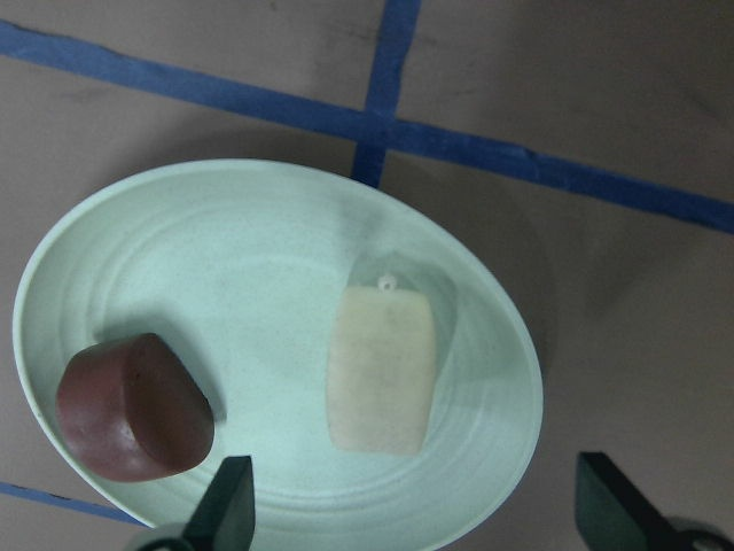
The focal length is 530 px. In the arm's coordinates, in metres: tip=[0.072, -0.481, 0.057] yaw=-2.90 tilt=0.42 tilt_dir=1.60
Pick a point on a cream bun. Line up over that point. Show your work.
Cream bun: pixel (383, 367)
Going straight down, the gripper lands at: (412, 423)
Offset right in the picture ≈ -0.010 m
Offset up in the picture ≈ 0.019 m
Picture right, in the arm's axes = (cos(yaw), sin(yaw)) = (cos(-2.90), sin(-2.90)) = (-0.971, -0.239)
Picture up, in the arm's axes = (-sin(yaw), cos(yaw)) = (0.239, -0.971)
Move = offset right × picture right + offset up × picture up = -0.010 × (-0.971, -0.239) + 0.019 × (0.239, -0.971) = (0.014, -0.016) m
Target = tip + move = (0.072, -0.481) + (0.014, -0.016) = (0.086, -0.497) m
Length of the move = √(0.014² + (-0.016)²) = 0.021 m
Lined up to begin with (within 0.02 m)? 0.021 ≥ 0.02, so no
